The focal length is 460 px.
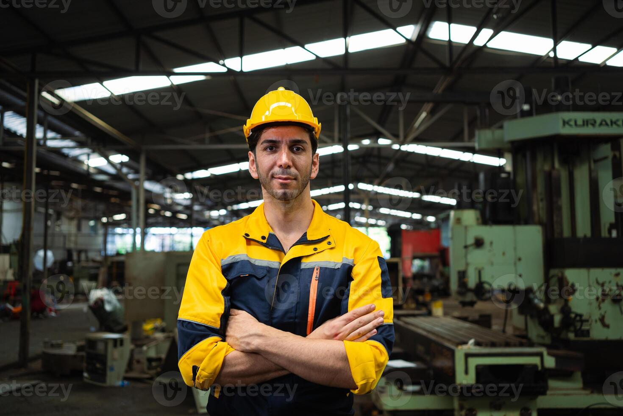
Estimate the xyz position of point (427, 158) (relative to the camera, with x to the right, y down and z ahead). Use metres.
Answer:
(3.96, -1.69, 15.67)

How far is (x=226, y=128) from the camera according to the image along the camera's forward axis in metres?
11.3

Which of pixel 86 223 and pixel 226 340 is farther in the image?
pixel 86 223

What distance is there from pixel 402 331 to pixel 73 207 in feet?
61.3

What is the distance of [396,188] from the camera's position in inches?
762

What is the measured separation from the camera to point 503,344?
3.47 metres

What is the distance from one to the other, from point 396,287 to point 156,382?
4856mm

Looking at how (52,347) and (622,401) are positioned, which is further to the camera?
(52,347)

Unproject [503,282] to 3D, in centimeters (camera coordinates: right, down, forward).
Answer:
(165, 64, 396)

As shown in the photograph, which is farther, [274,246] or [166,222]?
[166,222]

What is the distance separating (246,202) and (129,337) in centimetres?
1405

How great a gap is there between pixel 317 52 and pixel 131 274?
5.43 m

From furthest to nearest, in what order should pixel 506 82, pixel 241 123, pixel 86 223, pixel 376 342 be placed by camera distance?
pixel 86 223 > pixel 241 123 > pixel 506 82 > pixel 376 342

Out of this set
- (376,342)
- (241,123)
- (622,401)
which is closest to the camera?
(376,342)

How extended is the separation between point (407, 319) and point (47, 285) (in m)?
11.7

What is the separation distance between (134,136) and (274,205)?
10.2 metres

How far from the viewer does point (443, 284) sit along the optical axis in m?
16.0

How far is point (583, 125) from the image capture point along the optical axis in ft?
12.9

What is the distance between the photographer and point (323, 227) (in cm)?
157

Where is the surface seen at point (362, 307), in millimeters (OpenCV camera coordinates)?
(157, 310, 1425)

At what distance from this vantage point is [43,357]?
21.0 ft

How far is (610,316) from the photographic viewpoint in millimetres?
3920

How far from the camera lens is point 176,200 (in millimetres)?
16891
